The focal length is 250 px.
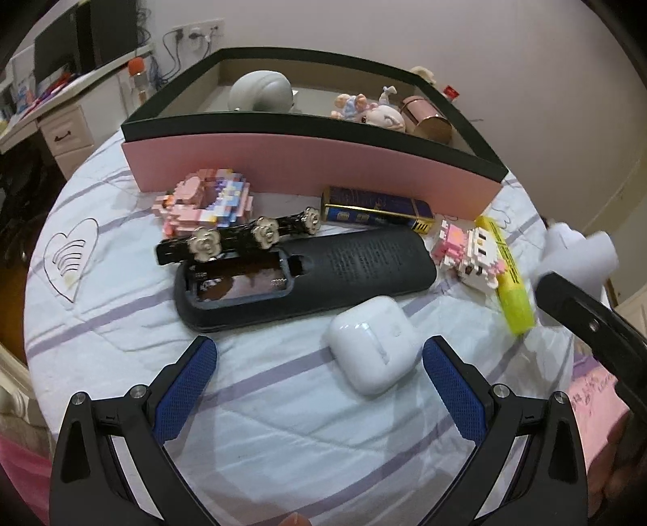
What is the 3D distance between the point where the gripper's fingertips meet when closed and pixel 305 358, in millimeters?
21

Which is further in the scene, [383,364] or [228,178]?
[228,178]

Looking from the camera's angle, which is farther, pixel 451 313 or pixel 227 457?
pixel 451 313

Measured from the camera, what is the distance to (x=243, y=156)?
0.452ft

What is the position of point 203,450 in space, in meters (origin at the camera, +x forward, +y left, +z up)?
(0.080, 0.051, -0.082)

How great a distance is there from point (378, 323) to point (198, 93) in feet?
0.94

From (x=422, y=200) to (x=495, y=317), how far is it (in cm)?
10.0

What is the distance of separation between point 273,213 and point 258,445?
13.2 centimetres

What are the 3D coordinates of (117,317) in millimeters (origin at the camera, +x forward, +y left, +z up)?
(102, 110, -28)

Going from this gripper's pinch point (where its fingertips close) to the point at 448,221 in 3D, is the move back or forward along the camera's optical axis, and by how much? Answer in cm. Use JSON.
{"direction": "forward", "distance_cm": 4.9}

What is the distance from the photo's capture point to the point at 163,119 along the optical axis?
0.11m

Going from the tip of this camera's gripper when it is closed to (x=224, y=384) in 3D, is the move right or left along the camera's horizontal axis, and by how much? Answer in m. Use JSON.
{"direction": "left", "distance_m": 0.042}

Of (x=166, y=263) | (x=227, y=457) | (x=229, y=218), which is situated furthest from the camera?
(x=229, y=218)

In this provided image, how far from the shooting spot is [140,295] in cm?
11.1

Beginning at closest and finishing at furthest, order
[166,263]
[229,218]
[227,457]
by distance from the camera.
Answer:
1. [227,457]
2. [166,263]
3. [229,218]

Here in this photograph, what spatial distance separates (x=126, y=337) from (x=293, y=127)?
0.15 metres

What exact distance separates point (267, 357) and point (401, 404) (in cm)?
7.0

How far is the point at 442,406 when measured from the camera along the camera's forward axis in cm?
10.5

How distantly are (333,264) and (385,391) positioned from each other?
7.0 centimetres

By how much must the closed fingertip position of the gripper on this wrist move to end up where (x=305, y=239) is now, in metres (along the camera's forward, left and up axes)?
(0.005, 0.006, 0.049)

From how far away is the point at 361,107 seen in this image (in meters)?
0.17

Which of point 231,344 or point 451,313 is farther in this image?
point 451,313

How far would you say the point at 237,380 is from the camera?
0.10m

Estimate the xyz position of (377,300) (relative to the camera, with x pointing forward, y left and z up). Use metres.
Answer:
(0.119, -0.029, -0.017)

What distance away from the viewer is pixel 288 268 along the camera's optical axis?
0.402ft

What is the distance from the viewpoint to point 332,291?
12.3cm

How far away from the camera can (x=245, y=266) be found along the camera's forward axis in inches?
4.84
